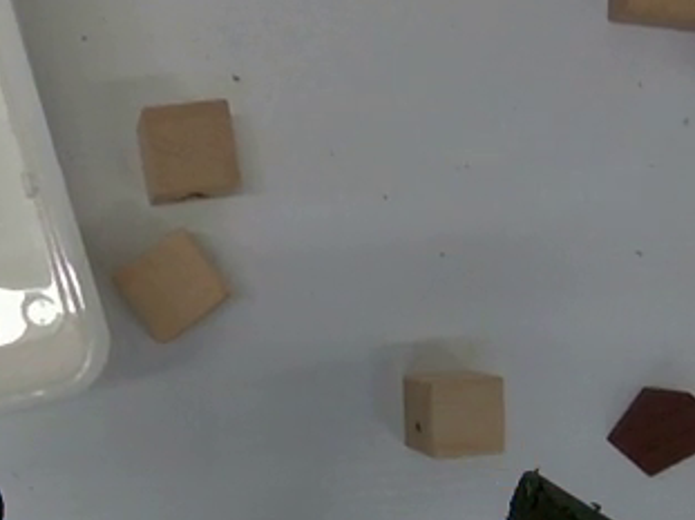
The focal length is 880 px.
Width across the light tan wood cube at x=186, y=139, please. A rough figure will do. Maybe 3 centimeters.
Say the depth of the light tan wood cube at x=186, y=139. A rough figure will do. Approximately 30 centimeters.
